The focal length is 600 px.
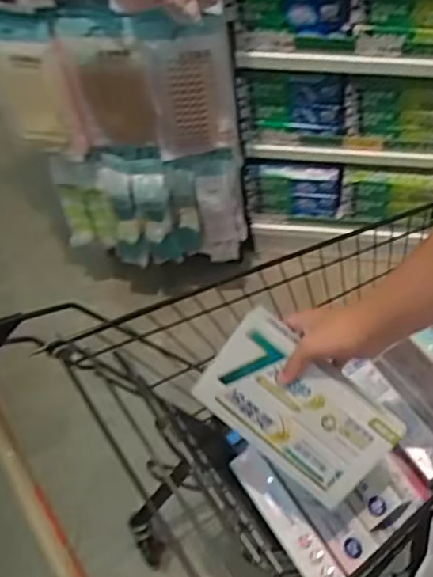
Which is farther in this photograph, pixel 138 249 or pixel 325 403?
pixel 138 249

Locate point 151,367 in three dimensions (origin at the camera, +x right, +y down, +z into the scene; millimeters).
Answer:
(-91, 116, 869)

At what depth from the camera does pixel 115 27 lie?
114.5 cm

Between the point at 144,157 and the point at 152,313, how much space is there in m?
0.68

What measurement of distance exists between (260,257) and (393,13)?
28.28 inches

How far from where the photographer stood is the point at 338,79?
1339mm

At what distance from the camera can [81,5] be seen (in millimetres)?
1171

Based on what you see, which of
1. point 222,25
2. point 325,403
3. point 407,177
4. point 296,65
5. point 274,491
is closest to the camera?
point 325,403

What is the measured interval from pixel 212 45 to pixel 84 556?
107.1cm

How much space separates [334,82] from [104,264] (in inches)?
30.24

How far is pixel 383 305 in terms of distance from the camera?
0.57 meters

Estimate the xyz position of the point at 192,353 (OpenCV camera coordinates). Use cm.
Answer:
(-3.3, 9.8, 88.6)

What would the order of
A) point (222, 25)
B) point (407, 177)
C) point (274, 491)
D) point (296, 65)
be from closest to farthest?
point (274, 491) < point (222, 25) < point (296, 65) < point (407, 177)

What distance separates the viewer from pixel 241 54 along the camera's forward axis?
1.32m

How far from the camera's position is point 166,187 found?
140.3cm

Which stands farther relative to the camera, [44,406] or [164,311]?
[44,406]

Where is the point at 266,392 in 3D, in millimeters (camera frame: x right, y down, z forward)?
(58, 121, 680)

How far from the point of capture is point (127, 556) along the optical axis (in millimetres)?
1316

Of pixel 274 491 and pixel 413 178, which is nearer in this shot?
pixel 274 491

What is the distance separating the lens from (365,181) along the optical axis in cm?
150.7

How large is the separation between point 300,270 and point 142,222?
0.67m

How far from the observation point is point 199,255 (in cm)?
157.7

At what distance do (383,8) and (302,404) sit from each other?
0.89m
